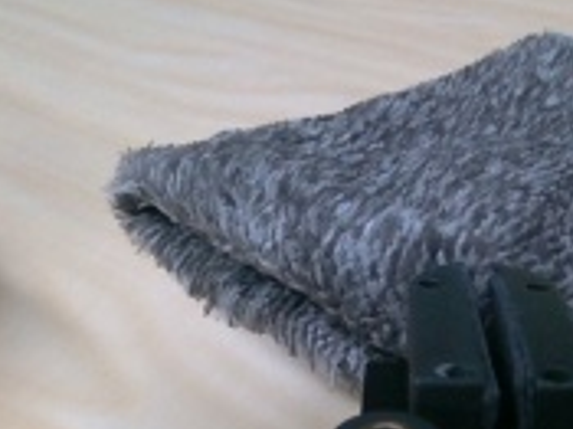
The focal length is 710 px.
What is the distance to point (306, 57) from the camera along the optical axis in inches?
11.26

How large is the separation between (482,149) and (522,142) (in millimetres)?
10

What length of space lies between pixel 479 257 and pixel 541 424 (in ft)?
0.227

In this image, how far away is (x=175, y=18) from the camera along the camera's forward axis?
1.098ft

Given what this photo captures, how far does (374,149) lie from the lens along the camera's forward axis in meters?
0.173

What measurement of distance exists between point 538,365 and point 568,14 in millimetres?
229

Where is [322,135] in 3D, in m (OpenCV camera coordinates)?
(0.010, -0.019, 0.180)

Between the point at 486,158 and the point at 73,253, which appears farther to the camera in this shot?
the point at 73,253

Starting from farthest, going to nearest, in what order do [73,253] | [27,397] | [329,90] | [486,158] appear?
[329,90]
[73,253]
[27,397]
[486,158]

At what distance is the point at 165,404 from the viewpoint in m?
0.185

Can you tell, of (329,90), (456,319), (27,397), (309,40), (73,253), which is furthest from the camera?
(309,40)

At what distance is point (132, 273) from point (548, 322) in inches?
6.33

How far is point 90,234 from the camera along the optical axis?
24.1 cm

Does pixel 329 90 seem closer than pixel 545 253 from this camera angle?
No

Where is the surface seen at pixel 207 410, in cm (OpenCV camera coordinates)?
(-1.9, 4.9, 18.0)

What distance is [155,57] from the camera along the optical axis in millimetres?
313

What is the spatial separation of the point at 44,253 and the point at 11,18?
0.179 metres

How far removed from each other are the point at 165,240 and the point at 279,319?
0.038 metres

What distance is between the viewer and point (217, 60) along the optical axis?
300 mm

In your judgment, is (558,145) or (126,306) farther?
(126,306)

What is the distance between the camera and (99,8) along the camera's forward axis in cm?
35.9

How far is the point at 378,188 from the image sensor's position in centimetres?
16.0

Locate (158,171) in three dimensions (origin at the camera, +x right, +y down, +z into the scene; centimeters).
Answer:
(-2.9, -1.0, 17.6)
